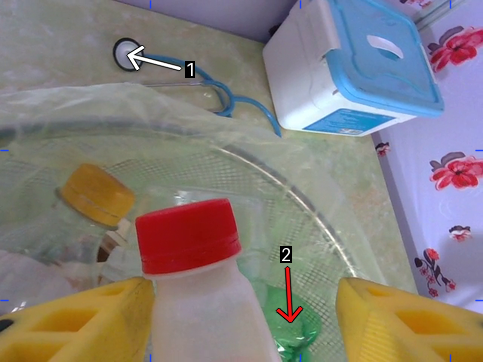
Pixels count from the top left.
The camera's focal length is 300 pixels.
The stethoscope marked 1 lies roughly 43.0 centimetres from the fingertips.
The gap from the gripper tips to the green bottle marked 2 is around 10.5 centimetres.
